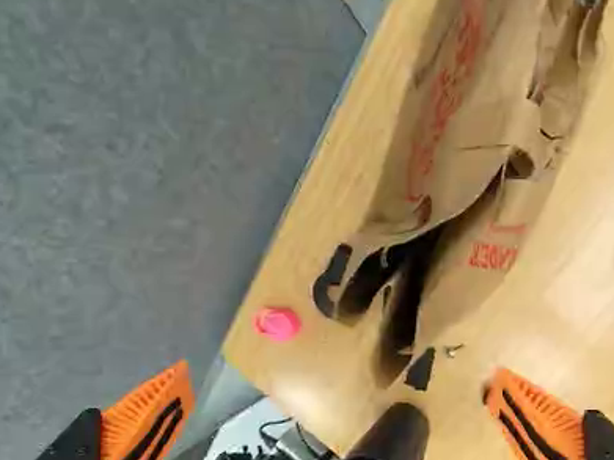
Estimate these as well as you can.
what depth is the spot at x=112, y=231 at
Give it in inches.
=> 15.9 in
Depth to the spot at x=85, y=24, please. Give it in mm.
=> 303 mm
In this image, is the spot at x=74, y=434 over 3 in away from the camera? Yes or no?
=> yes
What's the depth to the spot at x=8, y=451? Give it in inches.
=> 16.7 in
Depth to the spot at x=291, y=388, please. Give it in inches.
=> 23.2 in
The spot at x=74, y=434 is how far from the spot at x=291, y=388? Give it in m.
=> 0.512 m
